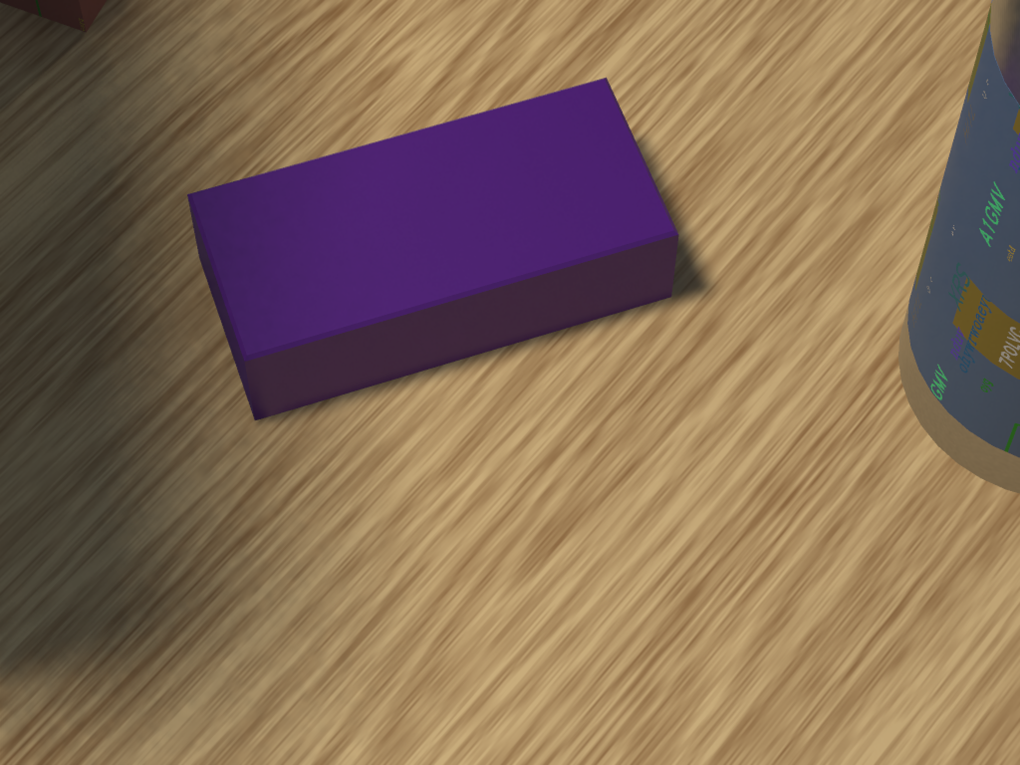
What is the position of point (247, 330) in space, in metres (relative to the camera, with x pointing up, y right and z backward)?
(0.011, -0.056, -0.524)

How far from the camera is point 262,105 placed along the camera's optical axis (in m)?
0.587

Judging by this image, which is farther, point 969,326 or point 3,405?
point 3,405

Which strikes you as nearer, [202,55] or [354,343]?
[354,343]

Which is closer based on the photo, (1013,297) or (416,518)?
(1013,297)

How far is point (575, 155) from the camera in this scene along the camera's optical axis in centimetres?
54.7

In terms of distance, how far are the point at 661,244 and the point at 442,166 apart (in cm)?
5.2

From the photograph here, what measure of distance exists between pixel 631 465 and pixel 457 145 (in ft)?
0.267

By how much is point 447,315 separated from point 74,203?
10.1 cm

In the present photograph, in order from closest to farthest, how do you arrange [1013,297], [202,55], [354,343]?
[1013,297] → [354,343] → [202,55]

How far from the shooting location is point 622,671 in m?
0.514

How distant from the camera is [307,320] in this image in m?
0.525

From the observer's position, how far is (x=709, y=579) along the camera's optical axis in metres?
0.525

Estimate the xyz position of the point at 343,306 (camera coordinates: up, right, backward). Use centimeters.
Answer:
(1.6, -3.6, -52.7)

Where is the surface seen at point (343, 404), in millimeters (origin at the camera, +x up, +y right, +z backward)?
(-5, -37, -546)

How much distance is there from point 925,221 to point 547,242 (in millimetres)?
96

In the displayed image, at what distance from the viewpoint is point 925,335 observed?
1.718 feet

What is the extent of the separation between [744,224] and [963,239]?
9.2cm

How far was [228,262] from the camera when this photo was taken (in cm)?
53.2

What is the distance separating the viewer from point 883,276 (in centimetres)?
56.4

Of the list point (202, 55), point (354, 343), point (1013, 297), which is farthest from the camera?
point (202, 55)

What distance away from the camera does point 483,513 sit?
53.3 cm

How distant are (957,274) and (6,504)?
20.9cm
